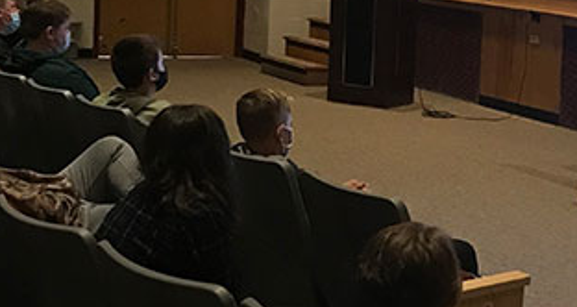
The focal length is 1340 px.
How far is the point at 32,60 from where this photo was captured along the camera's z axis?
6.17 meters

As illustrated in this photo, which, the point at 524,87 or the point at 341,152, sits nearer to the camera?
the point at 341,152

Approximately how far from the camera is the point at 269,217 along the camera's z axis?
12.7ft

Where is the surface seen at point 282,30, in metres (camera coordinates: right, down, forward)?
(-0.06, -1.16, 12.64)

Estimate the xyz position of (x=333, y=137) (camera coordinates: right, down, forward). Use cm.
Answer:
(30, -10, 886)

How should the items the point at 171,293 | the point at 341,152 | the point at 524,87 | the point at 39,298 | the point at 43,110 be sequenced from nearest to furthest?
the point at 171,293 → the point at 39,298 → the point at 43,110 → the point at 341,152 → the point at 524,87

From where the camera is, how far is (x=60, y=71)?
19.1ft

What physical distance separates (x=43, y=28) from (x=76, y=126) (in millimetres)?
1240

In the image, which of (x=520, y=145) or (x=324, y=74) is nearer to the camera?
(x=520, y=145)

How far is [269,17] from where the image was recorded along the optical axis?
12563mm

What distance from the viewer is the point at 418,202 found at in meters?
6.98

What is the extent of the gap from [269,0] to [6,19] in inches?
223

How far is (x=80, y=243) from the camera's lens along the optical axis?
275 cm

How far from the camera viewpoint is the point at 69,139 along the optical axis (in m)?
5.08

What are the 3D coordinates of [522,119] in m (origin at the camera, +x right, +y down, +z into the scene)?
(1.74, -0.25, 9.95)

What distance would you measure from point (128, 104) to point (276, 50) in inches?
303

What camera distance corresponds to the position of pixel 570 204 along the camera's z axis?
707 centimetres

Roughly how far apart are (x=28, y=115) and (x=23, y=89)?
0.11 m

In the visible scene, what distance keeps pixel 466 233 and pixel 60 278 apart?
3.73 m

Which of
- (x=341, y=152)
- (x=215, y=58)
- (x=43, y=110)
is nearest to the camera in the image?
(x=43, y=110)

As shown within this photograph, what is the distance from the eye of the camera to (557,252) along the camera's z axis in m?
6.06

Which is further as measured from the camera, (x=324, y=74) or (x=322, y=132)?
(x=324, y=74)

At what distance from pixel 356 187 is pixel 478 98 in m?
6.93
